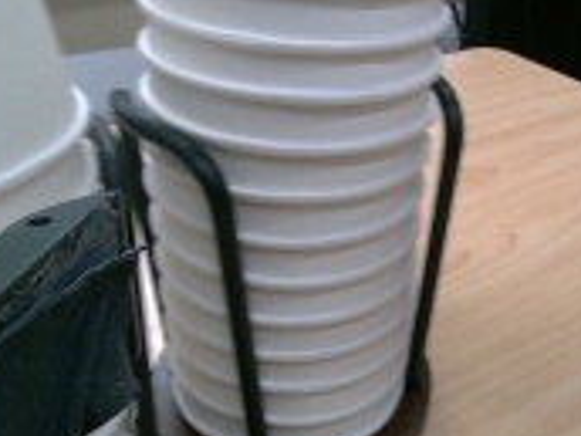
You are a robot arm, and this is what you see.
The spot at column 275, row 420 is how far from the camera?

About 9.5 in.

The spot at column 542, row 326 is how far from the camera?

About 12.6 in.

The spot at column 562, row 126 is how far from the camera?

About 19.9 in.

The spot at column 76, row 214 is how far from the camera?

About 3.5 in.

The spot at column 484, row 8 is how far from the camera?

About 62.3 in.

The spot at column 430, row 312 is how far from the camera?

About 10.1 in.

